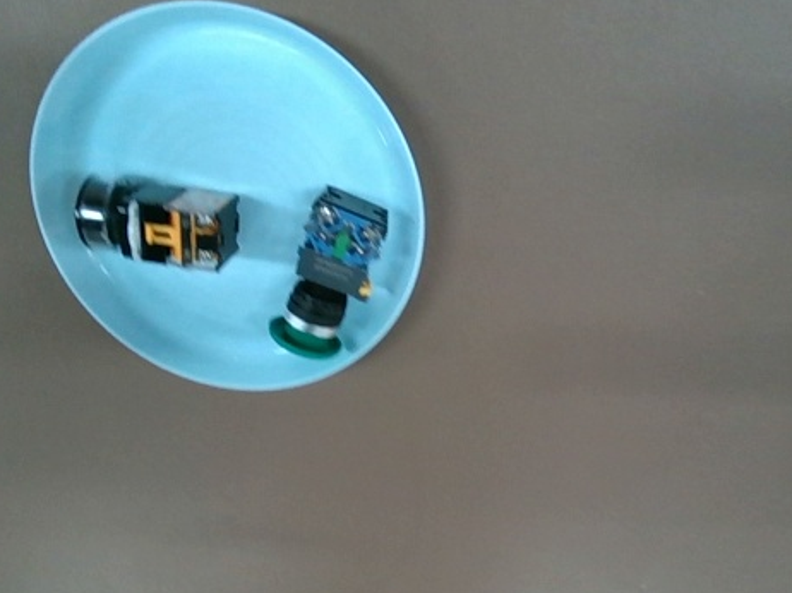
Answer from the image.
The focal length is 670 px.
1. In the camera's frame, what displacement brings the orange switch seen at (163, 230) to where the light blue plate seen at (210, 113) is? Give left/right, up/down and forward/back. A rough figure will do.
0.02 m right, 0.06 m up, 0.01 m forward
2. I'm curious, is the light blue plate seen at (210, 113) narrower than 0.1 m?
no
